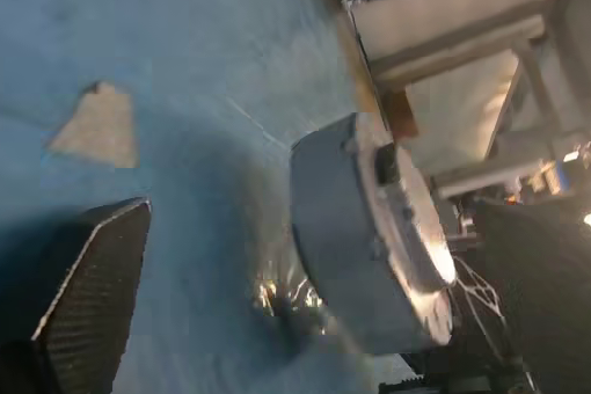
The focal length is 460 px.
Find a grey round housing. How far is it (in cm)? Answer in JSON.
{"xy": [374, 255], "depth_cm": 13.9}
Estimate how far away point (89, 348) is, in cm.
6.9
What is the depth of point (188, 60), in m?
0.187
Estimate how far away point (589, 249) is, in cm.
7.4
